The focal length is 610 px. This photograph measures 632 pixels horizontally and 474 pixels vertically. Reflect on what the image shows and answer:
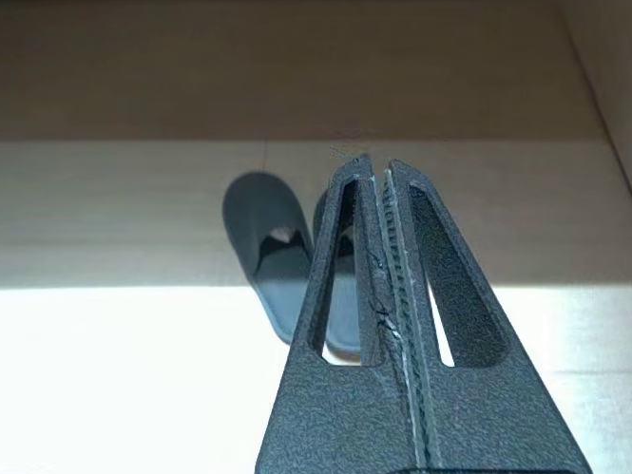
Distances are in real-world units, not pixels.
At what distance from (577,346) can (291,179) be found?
0.454 metres

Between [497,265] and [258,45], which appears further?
[258,45]

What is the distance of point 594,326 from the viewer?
0.781 m

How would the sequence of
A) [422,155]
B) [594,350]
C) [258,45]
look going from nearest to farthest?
[594,350], [422,155], [258,45]

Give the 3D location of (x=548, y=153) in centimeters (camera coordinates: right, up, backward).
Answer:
(36.5, 13.2, -94.4)

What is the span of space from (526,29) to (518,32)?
0.062 ft

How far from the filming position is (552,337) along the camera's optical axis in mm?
774

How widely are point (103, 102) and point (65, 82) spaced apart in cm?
9.0

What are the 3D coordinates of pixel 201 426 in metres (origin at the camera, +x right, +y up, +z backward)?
(-0.131, -0.216, -0.723)

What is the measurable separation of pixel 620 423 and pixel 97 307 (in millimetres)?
656

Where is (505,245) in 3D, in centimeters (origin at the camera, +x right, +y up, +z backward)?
(26.4, -1.1, -85.1)

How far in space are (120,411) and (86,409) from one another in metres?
0.039

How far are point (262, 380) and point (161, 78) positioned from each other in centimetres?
57.2

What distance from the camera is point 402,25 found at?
1121mm

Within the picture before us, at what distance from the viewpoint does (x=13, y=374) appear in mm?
760

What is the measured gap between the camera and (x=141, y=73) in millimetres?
1054

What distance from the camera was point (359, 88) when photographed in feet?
3.372

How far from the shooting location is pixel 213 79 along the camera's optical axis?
1.043 m

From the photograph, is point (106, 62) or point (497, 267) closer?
point (497, 267)

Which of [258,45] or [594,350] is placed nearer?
[594,350]

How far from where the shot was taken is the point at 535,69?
1051mm

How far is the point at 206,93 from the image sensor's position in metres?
1.026

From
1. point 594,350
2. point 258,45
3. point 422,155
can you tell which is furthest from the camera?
point 258,45
